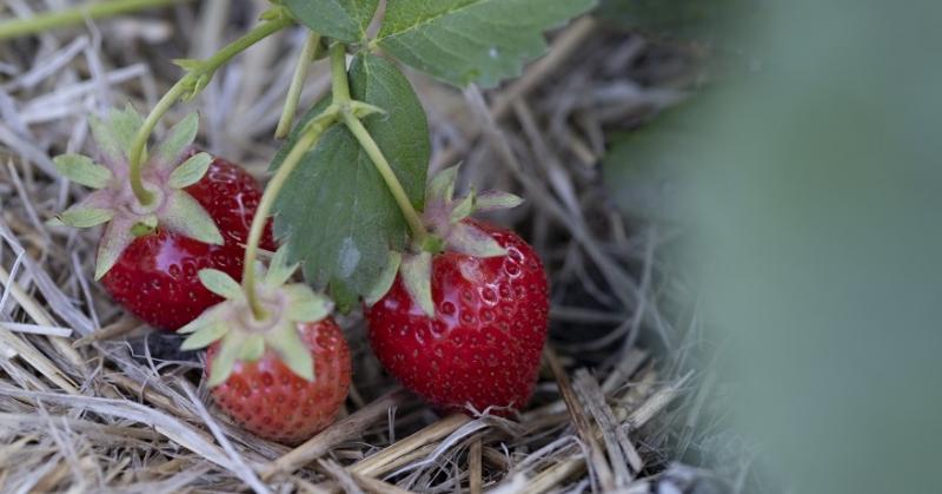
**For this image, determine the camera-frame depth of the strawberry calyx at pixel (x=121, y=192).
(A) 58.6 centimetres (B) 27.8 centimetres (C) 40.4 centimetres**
(B) 27.8 centimetres

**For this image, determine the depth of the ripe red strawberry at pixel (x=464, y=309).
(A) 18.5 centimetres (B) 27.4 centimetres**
(B) 27.4 centimetres

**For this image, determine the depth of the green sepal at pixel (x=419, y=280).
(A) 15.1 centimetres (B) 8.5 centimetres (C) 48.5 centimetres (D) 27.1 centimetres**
(D) 27.1 centimetres

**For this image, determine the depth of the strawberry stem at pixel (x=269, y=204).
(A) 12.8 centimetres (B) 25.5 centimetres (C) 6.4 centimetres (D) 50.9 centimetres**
(B) 25.5 centimetres

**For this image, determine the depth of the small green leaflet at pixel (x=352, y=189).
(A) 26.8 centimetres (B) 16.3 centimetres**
(A) 26.8 centimetres

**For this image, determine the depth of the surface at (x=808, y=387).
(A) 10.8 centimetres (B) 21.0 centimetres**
(B) 21.0 centimetres

